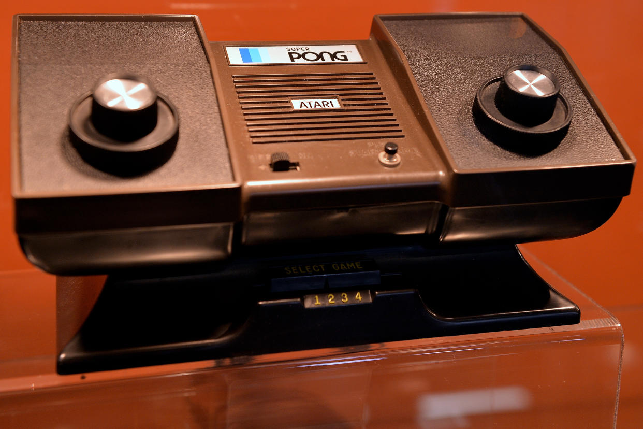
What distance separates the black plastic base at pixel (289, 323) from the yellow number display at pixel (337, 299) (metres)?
0.033 metres

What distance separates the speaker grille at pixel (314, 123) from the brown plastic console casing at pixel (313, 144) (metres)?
0.018 metres

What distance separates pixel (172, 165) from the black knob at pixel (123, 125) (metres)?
0.034 metres

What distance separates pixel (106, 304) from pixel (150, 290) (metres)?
0.027 metres

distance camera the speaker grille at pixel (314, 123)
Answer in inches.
22.7 inches

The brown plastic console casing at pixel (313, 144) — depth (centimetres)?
56.4 centimetres

